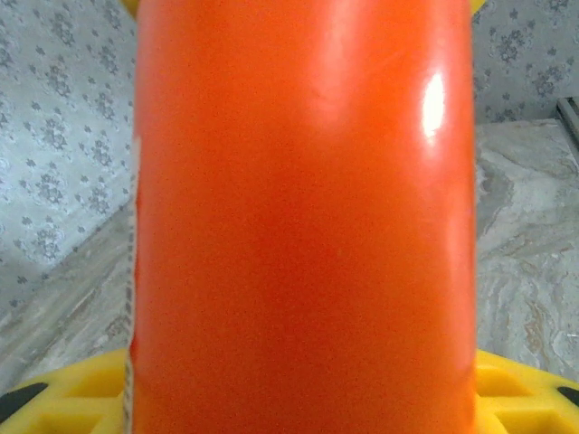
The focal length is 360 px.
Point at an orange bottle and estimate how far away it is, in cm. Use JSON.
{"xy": [304, 302], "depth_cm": 4.5}
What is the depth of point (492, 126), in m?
0.573
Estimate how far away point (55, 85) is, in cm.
56.2
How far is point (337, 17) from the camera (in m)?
0.046
